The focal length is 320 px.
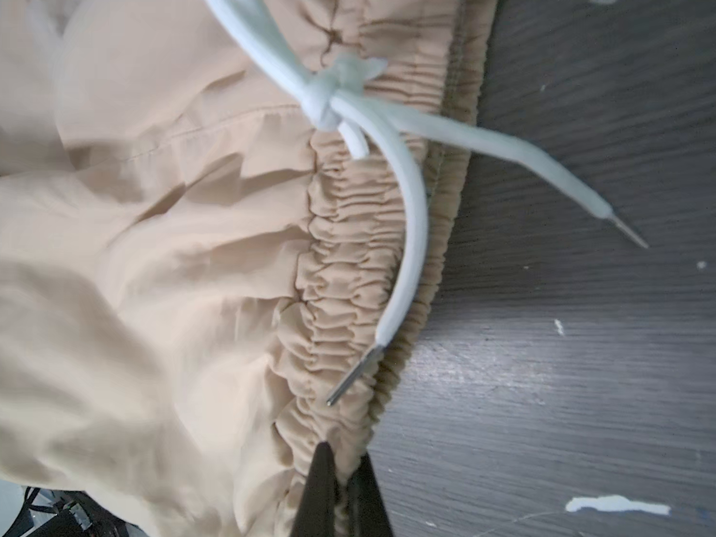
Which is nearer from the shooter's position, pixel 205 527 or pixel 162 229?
pixel 162 229

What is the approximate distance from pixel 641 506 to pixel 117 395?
0.940ft

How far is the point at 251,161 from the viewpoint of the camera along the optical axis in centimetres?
13.2

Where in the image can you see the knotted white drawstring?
(416, 227)

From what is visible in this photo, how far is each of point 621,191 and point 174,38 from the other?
0.17 meters

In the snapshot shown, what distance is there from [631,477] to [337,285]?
0.427 ft

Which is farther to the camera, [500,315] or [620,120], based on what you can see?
[500,315]

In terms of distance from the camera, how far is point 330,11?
110 mm

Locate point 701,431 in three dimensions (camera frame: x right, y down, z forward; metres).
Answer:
(0.115, 0.051, 0.110)

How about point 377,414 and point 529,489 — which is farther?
point 529,489

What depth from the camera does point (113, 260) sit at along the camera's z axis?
0.616ft

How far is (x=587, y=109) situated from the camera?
10.6cm

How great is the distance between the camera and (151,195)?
0.545ft

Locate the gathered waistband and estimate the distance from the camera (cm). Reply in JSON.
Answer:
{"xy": [349, 237], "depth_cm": 11.1}

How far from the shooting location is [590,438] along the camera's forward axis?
12.6 cm

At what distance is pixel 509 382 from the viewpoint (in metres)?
0.14

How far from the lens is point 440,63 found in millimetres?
102

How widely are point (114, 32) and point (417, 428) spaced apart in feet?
0.74

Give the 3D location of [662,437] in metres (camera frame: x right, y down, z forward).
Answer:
(0.108, 0.056, 0.115)
